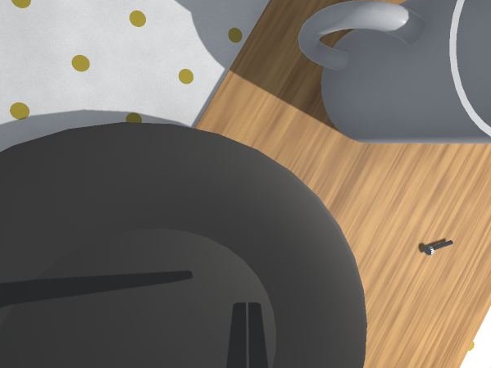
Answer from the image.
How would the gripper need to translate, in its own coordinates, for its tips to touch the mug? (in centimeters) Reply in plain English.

To touch the mug, the robot must shift its gripper 6.7 centimeters to the right, 11.3 centimeters up and 0.3 centimeters back.

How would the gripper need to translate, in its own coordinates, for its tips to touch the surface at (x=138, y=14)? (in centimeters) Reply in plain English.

To touch the surface at (x=138, y=14), the robot must shift its gripper 5.8 centimeters to the left, 14.3 centimeters up and 4.5 centimeters forward.

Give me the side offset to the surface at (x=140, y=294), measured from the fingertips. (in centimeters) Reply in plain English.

Lining my fingers up with the surface at (x=140, y=294) takes a sideways move of 5.9 centimeters to the left.

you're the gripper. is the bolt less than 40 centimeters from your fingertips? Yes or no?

yes

